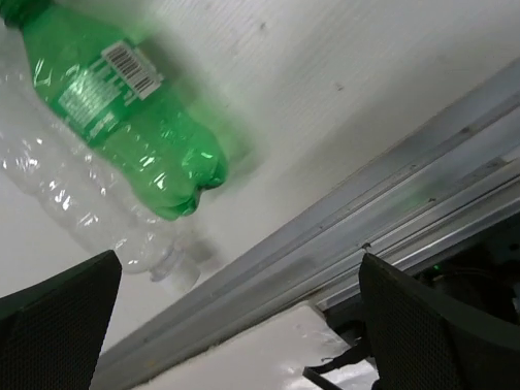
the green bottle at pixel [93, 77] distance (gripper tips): 5.1 inches
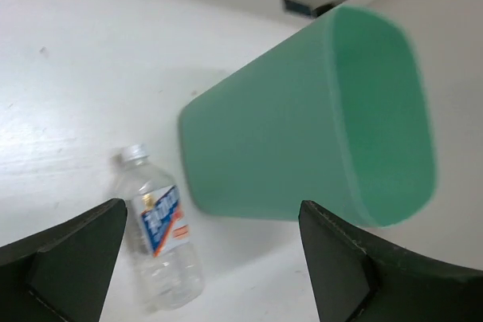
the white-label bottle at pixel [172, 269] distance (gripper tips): 9.7 inches
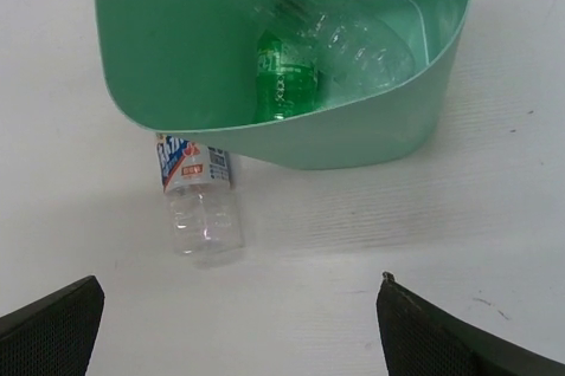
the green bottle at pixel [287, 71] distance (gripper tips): 14.0 inches
